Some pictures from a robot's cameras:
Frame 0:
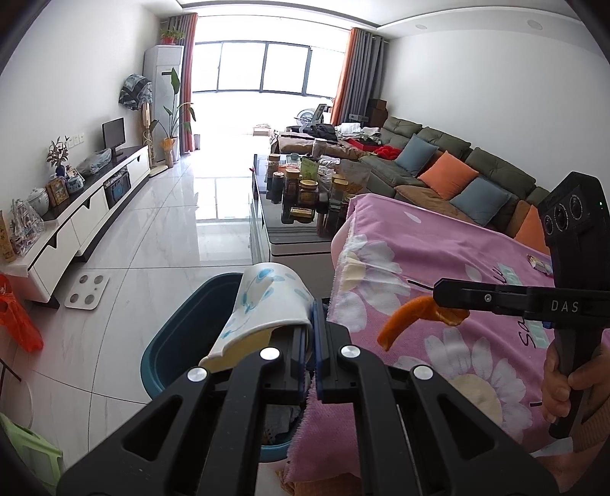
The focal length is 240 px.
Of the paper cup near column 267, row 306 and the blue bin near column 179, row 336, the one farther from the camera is the blue bin.
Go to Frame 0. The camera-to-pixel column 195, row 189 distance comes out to 210 centimeters.
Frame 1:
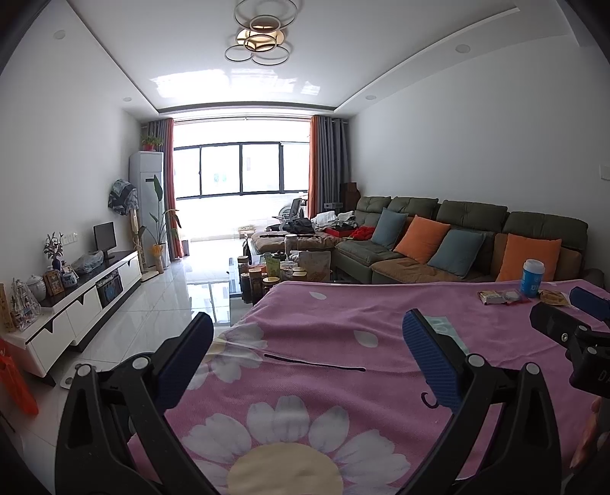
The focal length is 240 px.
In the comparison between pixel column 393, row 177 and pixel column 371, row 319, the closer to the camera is pixel column 371, row 319.
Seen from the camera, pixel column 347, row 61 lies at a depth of 193 centimeters.
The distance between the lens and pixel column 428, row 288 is 43 centimeters.
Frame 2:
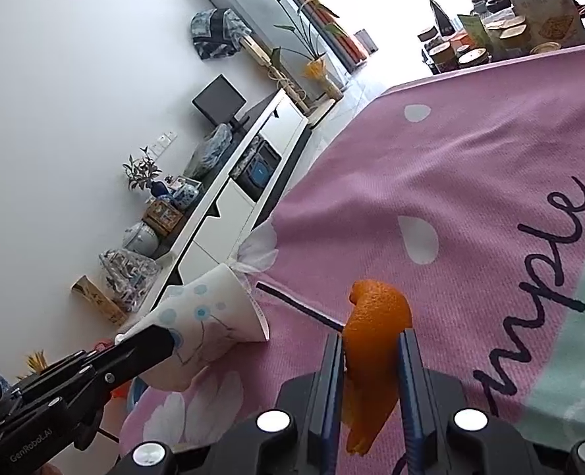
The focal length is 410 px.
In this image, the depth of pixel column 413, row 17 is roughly 369 centimeters.
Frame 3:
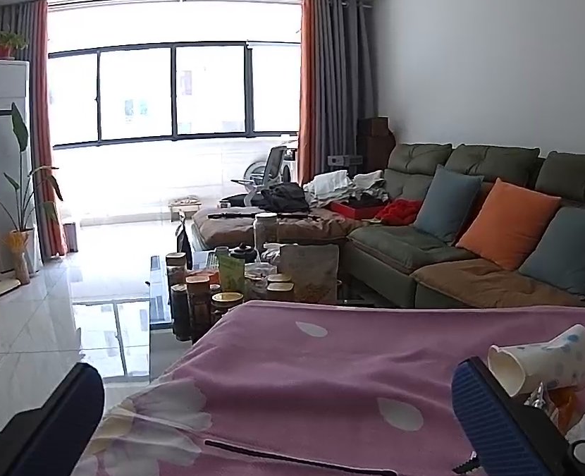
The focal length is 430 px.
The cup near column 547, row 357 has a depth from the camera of 26 centimeters.
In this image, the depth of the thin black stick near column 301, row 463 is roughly 24 centimeters.
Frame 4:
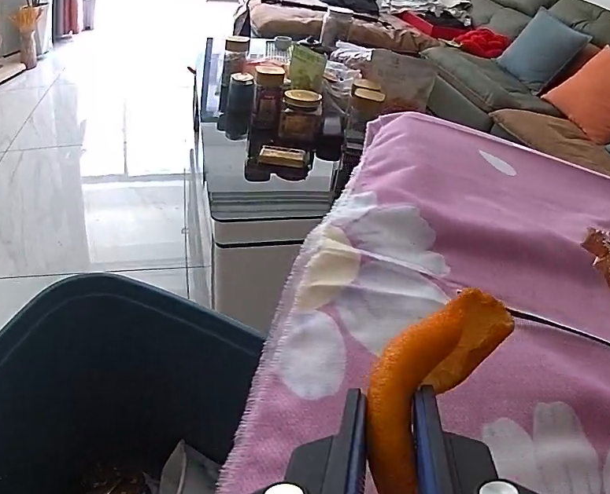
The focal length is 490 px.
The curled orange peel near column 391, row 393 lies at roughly 11 centimeters from the camera.
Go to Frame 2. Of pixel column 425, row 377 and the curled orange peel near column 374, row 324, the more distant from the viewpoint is the curled orange peel near column 374, row 324.
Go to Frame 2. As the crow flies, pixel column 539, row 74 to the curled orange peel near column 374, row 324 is 25 centimeters.
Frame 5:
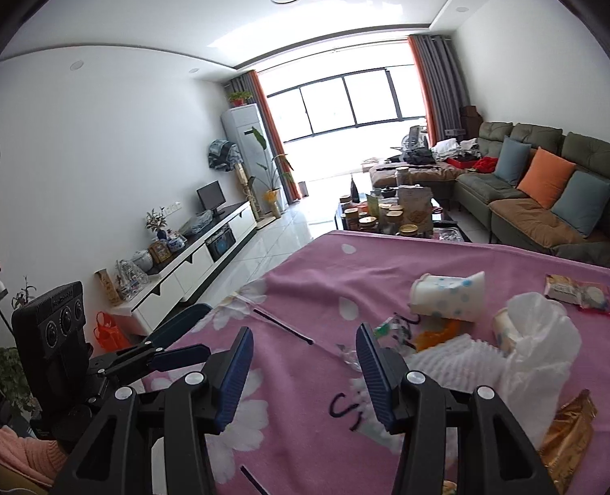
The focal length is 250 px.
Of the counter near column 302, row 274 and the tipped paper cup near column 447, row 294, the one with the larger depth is the counter.
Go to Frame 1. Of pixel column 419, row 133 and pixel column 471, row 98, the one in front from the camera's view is pixel column 471, row 98.
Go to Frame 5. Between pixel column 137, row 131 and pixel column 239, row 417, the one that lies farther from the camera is pixel column 137, row 131.
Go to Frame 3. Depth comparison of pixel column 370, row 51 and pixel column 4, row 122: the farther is pixel column 370, row 51.
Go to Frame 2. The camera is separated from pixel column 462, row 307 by 17 centimeters.
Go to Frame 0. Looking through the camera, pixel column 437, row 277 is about 28 centimeters away.
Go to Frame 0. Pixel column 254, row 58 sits 354 centimeters from the camera.
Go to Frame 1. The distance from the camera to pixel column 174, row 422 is 14 centimeters.
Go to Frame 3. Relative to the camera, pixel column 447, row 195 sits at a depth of 228 centimeters.
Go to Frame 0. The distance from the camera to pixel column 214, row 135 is 380 centimeters.
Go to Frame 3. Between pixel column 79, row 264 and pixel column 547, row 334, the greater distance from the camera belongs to pixel column 79, row 264.
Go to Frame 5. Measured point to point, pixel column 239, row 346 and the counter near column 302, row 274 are 30 centimeters apart.
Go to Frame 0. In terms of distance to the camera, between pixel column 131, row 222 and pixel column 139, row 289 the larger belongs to pixel column 131, row 222.
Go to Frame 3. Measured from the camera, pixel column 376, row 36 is 379 centimeters away.
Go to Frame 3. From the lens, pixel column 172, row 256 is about 143 centimeters away.
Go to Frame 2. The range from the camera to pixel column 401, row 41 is 342 centimeters.
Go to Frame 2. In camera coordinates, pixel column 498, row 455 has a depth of 6 centimeters.
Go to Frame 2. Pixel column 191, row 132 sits 263 centimeters from the camera.
